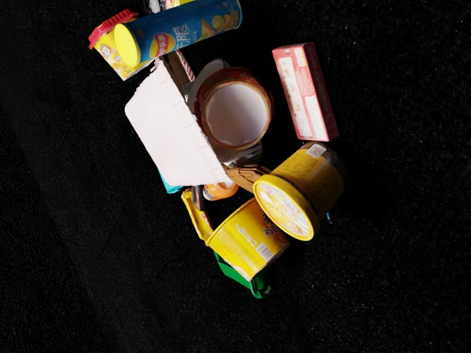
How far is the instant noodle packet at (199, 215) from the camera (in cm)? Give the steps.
Edge pixels: (185, 189), (208, 239)
True size ≈ 12.6 cm
Apparent size = sqrt((208 - 185)^2 + (239 - 189)^2) = 55 px
Focal length ≈ 610 px
Distance = focal length * true size / apparent size = 610 * 12.6 / 55 = 139.7 cm
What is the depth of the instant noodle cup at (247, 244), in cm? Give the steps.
Edge pixels: (225, 261), (272, 221)
True size ≈ 11.7 cm
Apparent size = sqrt((272 - 225)^2 + (261 - 221)^2) = 62 px
Distance = focal length * true size / apparent size = 610 * 11.7 / 62 = 115.1 cm
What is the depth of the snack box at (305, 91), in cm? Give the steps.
Edge pixels: (292, 44), (320, 141)
True size ≈ 15.5 cm
Apparent size = sqrt((320 - 292)^2 + (141 - 44)^2) = 101 px
Distance = focal length * true size / apparent size = 610 * 15.5 / 101 = 93.6 cm
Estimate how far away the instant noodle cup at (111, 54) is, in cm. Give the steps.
Edge pixels: (104, 21), (138, 72)
True size ≈ 13.8 cm
Apparent size = sqrt((138 - 104)^2 + (72 - 21)^2) = 61 px
Distance = focal length * true size / apparent size = 610 * 13.8 / 61 = 138.0 cm
